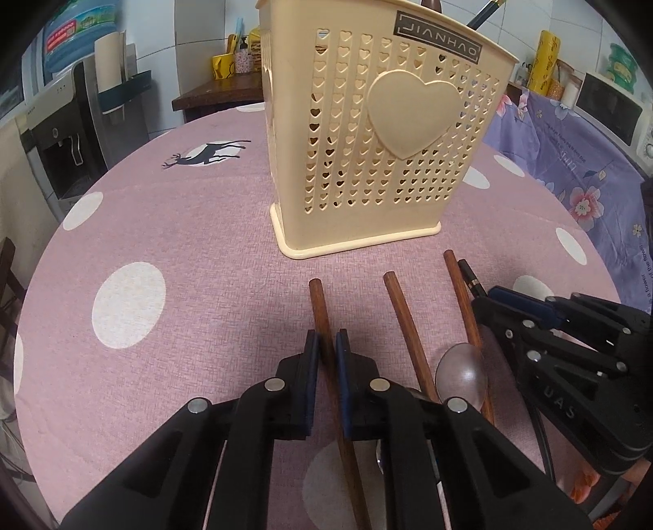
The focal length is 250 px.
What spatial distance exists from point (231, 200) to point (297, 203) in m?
0.097

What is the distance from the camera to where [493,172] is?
0.988ft

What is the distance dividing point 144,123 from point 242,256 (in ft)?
2.834

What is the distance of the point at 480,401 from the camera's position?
0.104 m

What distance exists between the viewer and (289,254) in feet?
0.532

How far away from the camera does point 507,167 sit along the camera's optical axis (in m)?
0.330

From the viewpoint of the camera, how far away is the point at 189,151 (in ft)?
0.849

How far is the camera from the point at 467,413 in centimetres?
6.0

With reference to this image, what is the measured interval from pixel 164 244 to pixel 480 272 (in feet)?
0.819

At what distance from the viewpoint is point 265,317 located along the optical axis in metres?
0.137

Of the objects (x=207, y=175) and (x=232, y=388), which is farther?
(x=207, y=175)

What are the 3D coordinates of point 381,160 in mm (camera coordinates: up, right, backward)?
(60, 29, -120)

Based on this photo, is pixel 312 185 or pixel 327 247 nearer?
pixel 312 185

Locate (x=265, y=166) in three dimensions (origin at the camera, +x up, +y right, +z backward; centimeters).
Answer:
(10.9, -6.3, -23.4)

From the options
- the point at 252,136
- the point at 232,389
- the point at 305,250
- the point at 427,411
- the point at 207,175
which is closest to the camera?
the point at 427,411

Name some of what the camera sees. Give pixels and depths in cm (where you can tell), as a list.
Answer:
- water dispenser (61, 142)
- clear spoon (461, 375)
- purple floral cover (571, 163)
- microwave (612, 106)
- cream heart-patterned utensil holder (379, 163): 12.2 cm

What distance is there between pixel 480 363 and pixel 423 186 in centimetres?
11.4

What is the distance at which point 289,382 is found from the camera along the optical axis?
8.3 cm
